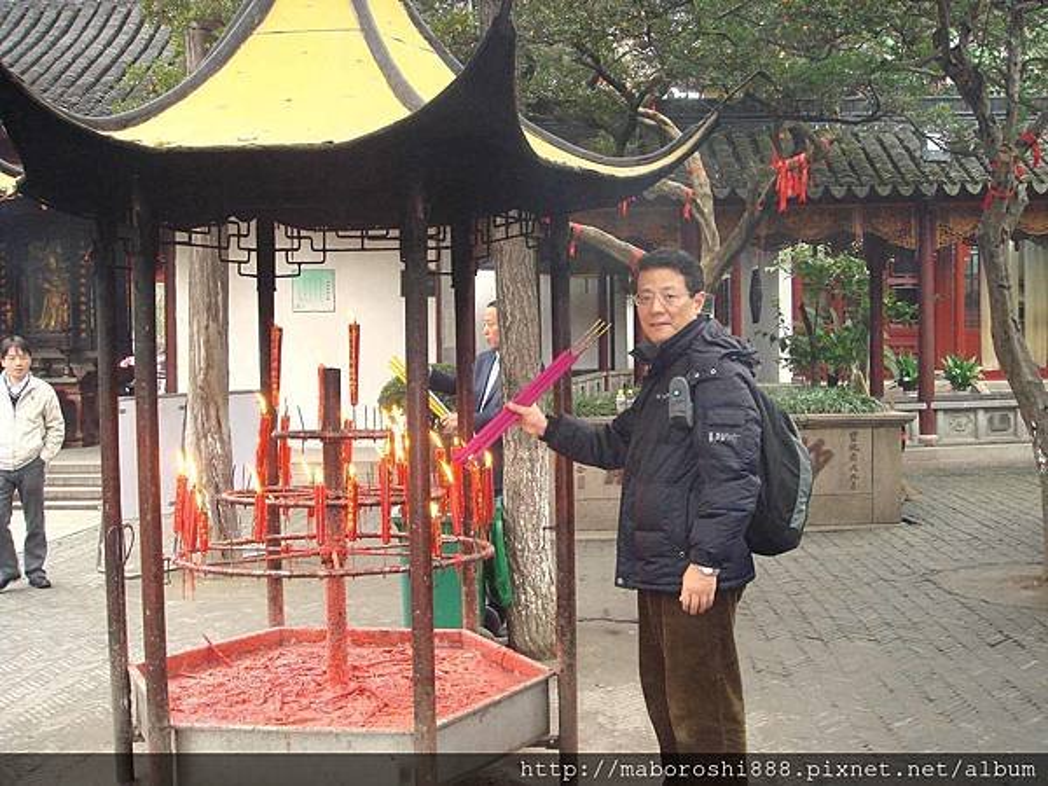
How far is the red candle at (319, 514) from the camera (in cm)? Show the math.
Edges: (319, 481), (319, 547)
Actual size ≈ 24.6 cm
Size in the image = 547 - 481 = 66 px
Focal length ≈ 1180 px
Depth = focal length × actual size / size in the image = 1180 × 24.6 / 66 = 439.8 cm
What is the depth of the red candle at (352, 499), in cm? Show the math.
Edges: (352, 468), (351, 541)
Actual size ≈ 27.1 cm
Size in the image = √((352 - 351)² + (541 - 468)²) = 73 px
Depth = focal length × actual size / size in the image = 1180 × 27.1 / 73 = 438.1 cm
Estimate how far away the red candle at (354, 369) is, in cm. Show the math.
Edges: (354, 320), (354, 407)
Actual size ≈ 35.5 cm
Size in the image = 407 - 320 = 87 px
Depth = focal length × actual size / size in the image = 1180 × 35.5 / 87 = 481.5 cm
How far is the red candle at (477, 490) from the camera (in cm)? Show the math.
Edges: (477, 461), (479, 527)
Actual size ≈ 28.6 cm
Size in the image = √((479 - 477)² + (527 - 461)²) = 66 px
Depth = focal length × actual size / size in the image = 1180 × 28.6 / 66 = 511.3 cm
